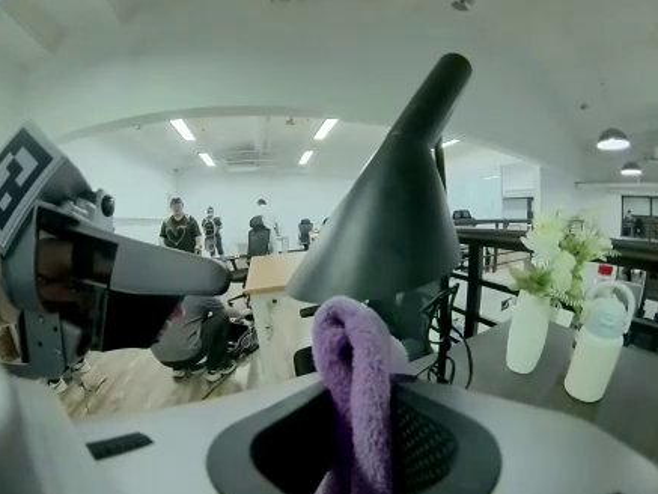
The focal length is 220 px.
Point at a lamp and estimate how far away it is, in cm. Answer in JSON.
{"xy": [389, 240], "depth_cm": 14.6}
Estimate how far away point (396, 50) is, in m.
1.907
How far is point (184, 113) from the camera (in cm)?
150.2
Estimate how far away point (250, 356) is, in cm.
170.7
